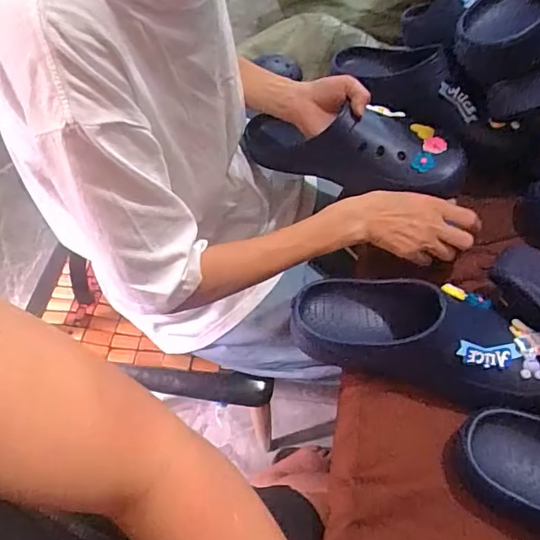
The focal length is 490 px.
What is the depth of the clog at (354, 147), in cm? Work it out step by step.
Edge pixels: (244, 148), (465, 154)
Physical size ≈ 28.7 cm
Size in the image = √((465 - 244)² + (154 - 148)²) = 221 px
Depth = focal length × physical size / size in the image = 490 × 28.7 / 221 = 63.6 cm
